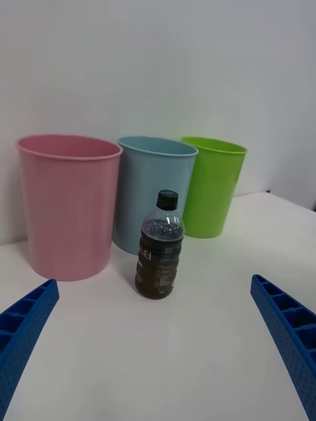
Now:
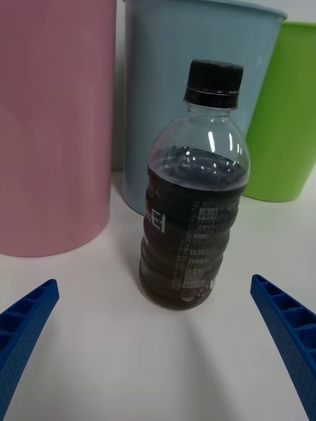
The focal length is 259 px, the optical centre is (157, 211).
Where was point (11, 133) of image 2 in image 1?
[75, 218]
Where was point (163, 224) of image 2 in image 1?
[150, 256]
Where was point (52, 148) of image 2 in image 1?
[92, 223]
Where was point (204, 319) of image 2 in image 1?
[170, 302]
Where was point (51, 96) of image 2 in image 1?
[95, 201]
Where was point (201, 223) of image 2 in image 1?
[166, 254]
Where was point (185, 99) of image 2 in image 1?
[156, 205]
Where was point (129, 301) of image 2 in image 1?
[132, 297]
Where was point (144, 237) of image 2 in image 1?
[139, 263]
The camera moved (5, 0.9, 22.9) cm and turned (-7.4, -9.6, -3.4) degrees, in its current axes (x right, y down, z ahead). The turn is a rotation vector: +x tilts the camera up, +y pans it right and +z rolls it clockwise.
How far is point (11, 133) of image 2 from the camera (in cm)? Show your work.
Same point in image 1: (75, 218)
Lens distortion: small
With the camera's turn undone = (75, 218) rotated by (7.4, 9.6, 3.4) degrees = (121, 181)
Disparity in x = 121 - 11 = 110 px
Pixels from centre = 121 - 157 = -36 px
Depth = (focal length · move right - pixels from centre · move ahead) / disparity = (259 · 5 - (-36) · 22.9) / 110 = (1295 - (-824.4)) / 110 = 2119.4 / 110 = 19.3 cm
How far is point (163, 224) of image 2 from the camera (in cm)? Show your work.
Same point in image 1: (150, 256)
Lens distortion: small
With the camera's turn undone = (150, 256) rotated by (7.4, 9.6, 3.4) degrees = (192, 223)
Disparity in x = 192 - 163 = 29 px
Pixels from centre = 192 - 157 = 35 px
Depth = (focal length · move right - pixels from centre · move ahead) / disparity = (259 · 5 - 35 · 22.9) / 29 = (1295 - 801.5) / 29 = 493.5 / 29 = 17.0 cm
